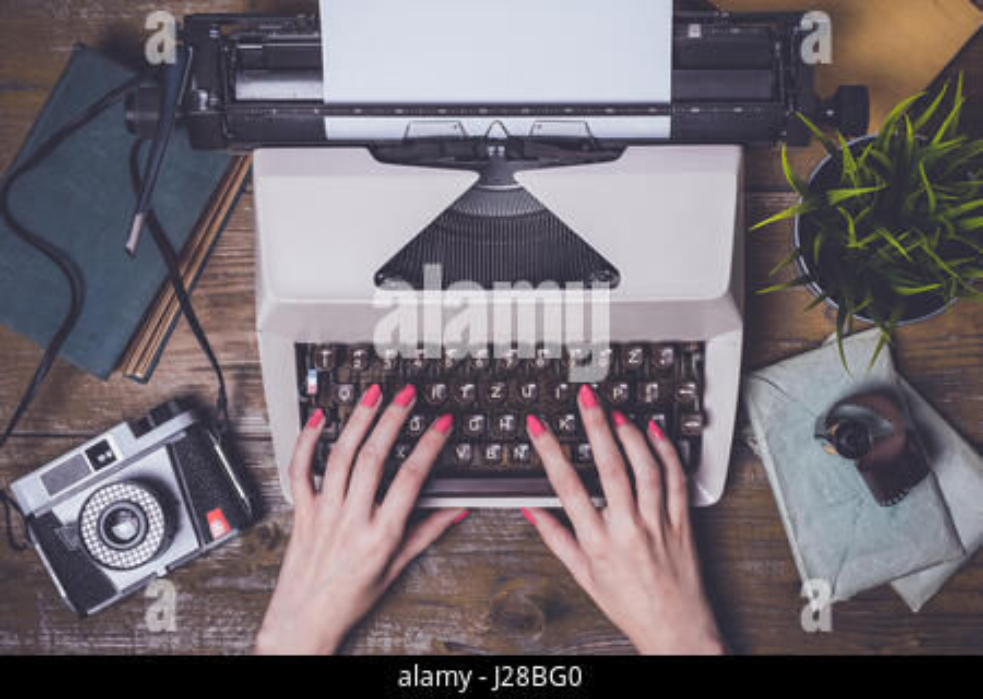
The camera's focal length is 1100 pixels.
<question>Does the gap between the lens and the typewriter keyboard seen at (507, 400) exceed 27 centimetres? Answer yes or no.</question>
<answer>yes</answer>
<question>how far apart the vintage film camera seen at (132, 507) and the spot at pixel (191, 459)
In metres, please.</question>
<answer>approx 0.043 metres</answer>
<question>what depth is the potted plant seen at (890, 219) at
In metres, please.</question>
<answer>It's 0.564 metres away.</answer>
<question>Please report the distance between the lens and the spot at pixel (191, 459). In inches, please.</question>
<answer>Looks like 25.5 inches.</answer>
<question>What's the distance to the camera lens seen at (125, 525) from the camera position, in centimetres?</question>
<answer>About 64.1 centimetres.</answer>
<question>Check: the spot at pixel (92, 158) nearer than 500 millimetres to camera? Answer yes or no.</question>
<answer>no</answer>
